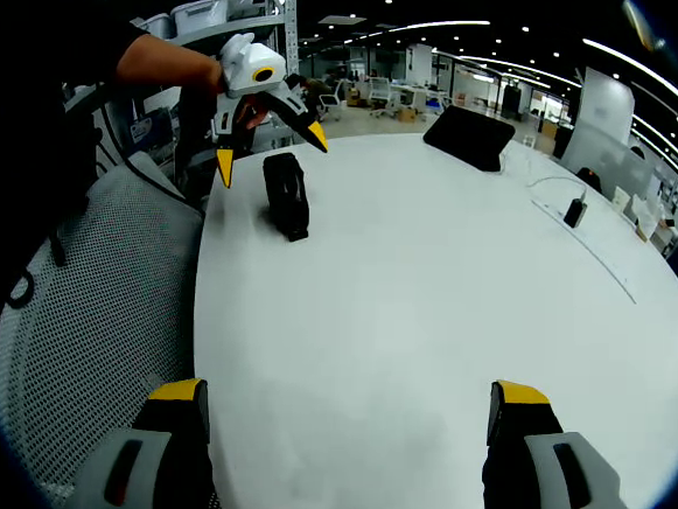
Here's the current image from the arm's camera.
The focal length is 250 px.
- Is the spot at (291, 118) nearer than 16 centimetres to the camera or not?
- No
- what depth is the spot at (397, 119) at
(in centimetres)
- 360.2 centimetres
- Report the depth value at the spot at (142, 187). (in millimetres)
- 242 millimetres
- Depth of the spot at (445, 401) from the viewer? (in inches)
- 5.8 inches
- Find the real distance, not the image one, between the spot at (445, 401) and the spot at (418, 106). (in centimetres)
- 467.3 centimetres
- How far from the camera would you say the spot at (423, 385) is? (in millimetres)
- 159 millimetres
